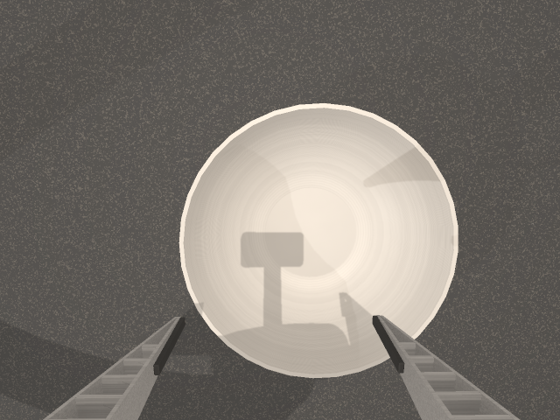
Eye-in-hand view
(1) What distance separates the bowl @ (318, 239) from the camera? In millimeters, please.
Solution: 265mm
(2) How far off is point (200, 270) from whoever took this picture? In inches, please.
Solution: 8.9in
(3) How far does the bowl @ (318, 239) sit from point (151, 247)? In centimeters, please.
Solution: 15.0cm
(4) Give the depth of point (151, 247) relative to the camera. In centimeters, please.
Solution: 27.1cm
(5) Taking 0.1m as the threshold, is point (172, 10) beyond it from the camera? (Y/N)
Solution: Y
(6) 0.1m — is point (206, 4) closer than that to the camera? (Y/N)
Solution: N
